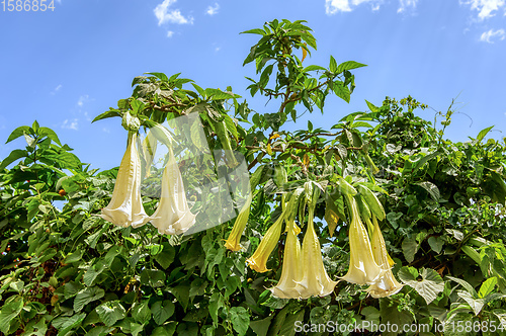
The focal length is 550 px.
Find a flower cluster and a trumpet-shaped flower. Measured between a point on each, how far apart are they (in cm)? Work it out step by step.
Flower cluster: pixel (310, 254), depth ≈ 129.5 cm
Trumpet-shaped flower: pixel (128, 191), depth ≈ 125.0 cm
Difference in the image plane ≈ 44.4 cm
Depth difference = 129.5 - 125.0 = 4.5 cm
Distance = √(difference in the image plane² + depth difference²) = √(44.4² + 4.5²) = 44.6 cm
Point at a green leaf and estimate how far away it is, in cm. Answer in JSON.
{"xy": [423, 284], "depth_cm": 163.3}
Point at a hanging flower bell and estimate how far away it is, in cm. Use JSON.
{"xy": [313, 260], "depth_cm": 128.9}
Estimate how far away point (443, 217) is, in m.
1.776
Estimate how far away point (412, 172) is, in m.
1.916
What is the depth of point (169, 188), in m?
1.311
